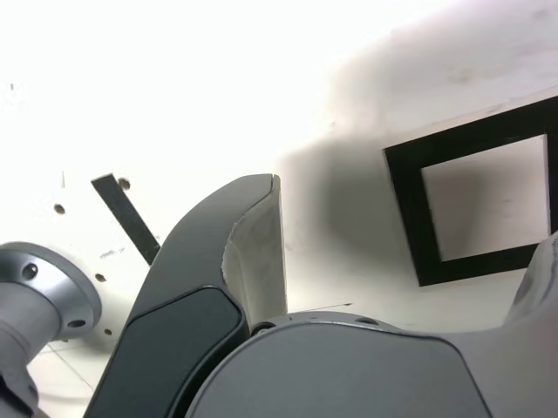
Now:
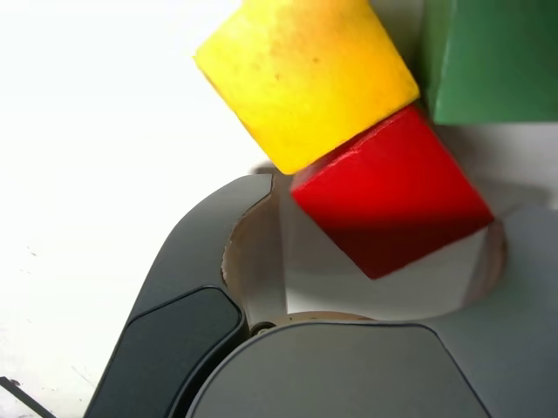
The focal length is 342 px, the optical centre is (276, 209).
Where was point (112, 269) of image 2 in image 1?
out of view
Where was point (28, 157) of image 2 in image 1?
out of view
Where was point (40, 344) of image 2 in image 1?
[200, 91]
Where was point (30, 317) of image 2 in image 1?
[209, 31]
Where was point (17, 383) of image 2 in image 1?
[127, 185]
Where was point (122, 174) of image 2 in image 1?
out of view
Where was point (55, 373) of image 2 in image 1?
[198, 153]
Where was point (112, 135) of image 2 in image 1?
out of view
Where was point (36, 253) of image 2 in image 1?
out of view
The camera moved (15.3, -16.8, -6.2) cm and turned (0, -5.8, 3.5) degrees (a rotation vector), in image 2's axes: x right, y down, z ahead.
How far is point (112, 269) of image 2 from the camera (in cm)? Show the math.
Match in image 1: out of view, so can't triangulate
Estimated depth ≈ 19.3 cm
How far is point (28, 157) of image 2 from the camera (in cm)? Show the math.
Match in image 1: out of view, so can't triangulate
Estimated depth ≈ 16.4 cm
